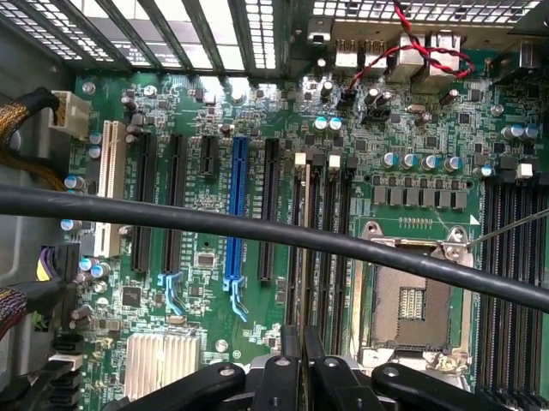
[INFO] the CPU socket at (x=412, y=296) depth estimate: 21.7 cm
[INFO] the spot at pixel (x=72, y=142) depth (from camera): 22.5 cm
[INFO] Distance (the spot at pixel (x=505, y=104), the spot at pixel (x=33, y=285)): 29.4 cm
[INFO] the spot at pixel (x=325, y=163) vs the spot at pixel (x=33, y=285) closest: the spot at pixel (x=33, y=285)
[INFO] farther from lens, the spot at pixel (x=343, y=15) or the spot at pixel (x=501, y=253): the spot at pixel (x=501, y=253)
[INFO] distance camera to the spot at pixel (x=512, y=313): 21.6 cm
